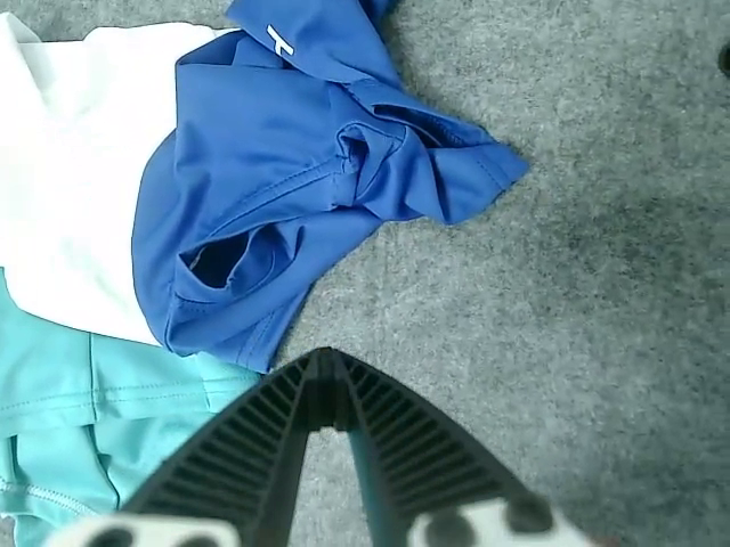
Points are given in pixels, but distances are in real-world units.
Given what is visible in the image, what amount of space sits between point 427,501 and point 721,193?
0.232 m

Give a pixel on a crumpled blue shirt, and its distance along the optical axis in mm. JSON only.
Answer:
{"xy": [298, 170], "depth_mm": 272}

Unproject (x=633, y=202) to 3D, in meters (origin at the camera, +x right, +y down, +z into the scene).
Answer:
(0.129, -0.035, 0.247)

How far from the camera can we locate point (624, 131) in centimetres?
25.1

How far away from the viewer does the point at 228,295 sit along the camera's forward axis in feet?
0.822

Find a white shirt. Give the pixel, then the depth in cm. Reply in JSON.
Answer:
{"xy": [67, 170], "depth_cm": 29.5}

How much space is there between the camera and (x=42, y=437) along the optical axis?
285 mm

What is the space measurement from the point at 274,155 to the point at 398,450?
0.681 feet

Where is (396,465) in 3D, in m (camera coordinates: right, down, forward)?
(0.006, 0.033, 0.090)

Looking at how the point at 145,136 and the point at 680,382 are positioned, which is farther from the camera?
the point at 145,136

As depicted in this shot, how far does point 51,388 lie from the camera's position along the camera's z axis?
0.282m

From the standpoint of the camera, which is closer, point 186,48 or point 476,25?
point 476,25

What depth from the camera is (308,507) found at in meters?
0.272

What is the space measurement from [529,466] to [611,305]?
86mm

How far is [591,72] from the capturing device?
25.7 cm

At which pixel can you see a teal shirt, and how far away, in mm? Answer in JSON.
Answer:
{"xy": [67, 423], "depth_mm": 281}

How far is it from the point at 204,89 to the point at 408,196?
11.6cm

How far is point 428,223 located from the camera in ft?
0.887

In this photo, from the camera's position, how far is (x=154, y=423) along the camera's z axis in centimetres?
29.4
